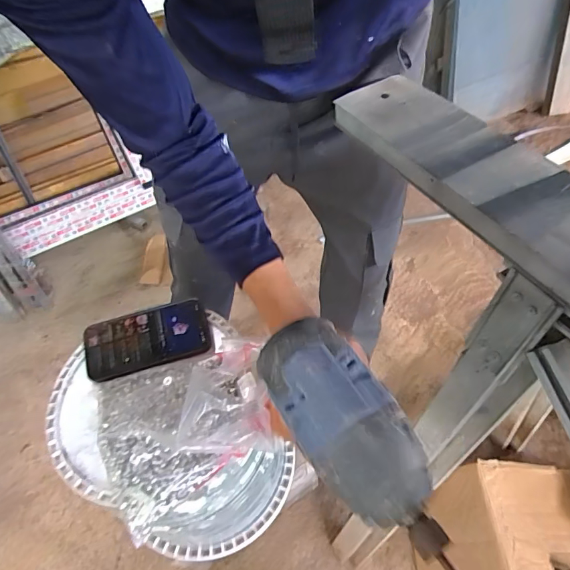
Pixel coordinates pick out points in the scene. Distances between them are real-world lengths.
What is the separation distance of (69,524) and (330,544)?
589 millimetres

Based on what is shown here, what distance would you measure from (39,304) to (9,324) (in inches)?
3.81

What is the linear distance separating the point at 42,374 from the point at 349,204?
1036 mm

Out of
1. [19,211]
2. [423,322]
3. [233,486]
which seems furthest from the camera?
[19,211]

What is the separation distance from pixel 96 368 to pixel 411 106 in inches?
19.72

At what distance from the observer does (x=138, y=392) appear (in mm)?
501

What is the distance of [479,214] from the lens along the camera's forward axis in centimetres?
38.2

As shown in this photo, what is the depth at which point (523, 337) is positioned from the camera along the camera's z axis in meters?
0.385

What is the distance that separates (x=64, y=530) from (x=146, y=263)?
0.777m

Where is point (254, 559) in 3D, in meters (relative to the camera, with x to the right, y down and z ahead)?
(-0.065, 0.584, 0.907)

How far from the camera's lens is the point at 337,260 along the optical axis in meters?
0.727

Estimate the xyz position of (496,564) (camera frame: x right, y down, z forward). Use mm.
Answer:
(398, 527, 802)

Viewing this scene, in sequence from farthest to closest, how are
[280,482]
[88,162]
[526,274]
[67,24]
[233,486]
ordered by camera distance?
[88,162]
[280,482]
[233,486]
[526,274]
[67,24]

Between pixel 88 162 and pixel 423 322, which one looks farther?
pixel 88 162

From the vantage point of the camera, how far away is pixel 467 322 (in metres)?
1.246

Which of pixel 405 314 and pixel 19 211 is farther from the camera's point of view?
pixel 19 211

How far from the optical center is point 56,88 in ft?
5.212

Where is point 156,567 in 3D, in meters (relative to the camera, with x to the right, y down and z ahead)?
(-0.275, 0.603, 0.910)

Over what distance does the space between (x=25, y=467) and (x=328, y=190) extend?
1.000m

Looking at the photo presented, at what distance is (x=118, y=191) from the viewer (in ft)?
4.780

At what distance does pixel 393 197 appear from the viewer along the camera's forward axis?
62.6cm

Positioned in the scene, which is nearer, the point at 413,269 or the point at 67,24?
the point at 67,24

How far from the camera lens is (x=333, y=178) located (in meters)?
0.616
